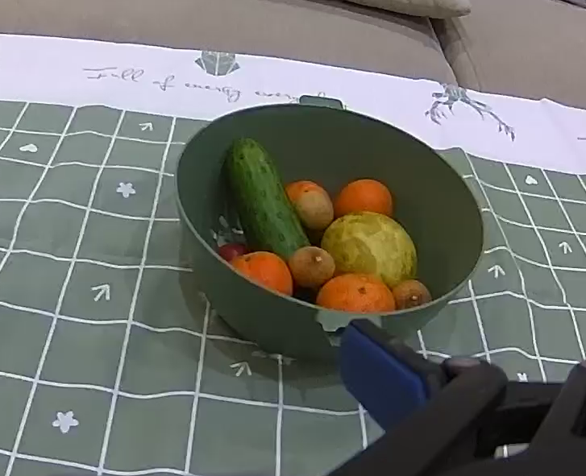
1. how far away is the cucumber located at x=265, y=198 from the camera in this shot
0.388 m
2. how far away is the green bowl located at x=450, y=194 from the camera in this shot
0.405 m
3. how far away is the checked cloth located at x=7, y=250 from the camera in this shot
0.380 m
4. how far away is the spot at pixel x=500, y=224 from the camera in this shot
0.502 m
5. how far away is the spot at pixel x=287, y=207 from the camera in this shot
0.392 m
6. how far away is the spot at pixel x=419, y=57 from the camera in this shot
0.752 m
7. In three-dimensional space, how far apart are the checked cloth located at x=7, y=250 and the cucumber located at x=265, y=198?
0.179 m
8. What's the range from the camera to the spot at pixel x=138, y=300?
0.374 m
